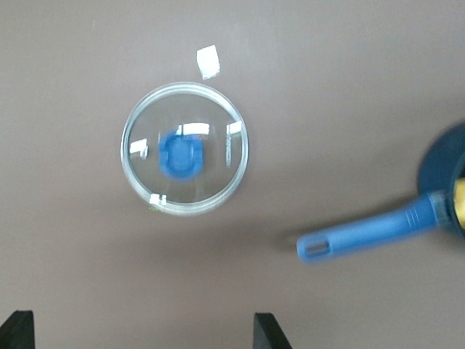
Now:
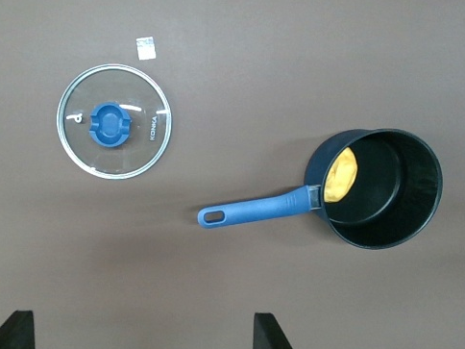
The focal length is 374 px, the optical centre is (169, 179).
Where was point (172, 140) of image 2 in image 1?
[251, 159]
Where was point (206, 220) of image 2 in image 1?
[307, 254]
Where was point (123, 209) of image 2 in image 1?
[203, 242]
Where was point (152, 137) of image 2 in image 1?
[228, 162]
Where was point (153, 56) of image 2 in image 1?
[217, 67]
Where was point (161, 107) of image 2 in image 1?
[234, 124]
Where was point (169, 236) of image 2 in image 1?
[259, 267]
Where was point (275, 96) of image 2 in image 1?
[368, 92]
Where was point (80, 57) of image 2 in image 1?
[137, 82]
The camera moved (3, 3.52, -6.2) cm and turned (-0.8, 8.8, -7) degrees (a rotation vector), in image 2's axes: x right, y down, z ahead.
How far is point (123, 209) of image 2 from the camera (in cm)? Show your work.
Match in image 1: (203, 242)
Lens distortion: small
Corrected for the turn = (203, 242) rotated by (0.8, -8.8, 7) degrees = (138, 237)
Shift in y = 237 - 209 = 28 px
Pixels from centre = 237 - 179 = 58 px
Depth = (focal length * move down - pixels from centre * move ahead) / shift = (374 * 3.52 - 58 * (-6.2)) / 28 = (1316.48 - (-359.6)) / 28 = 1676.08 / 28 = 59.9 cm
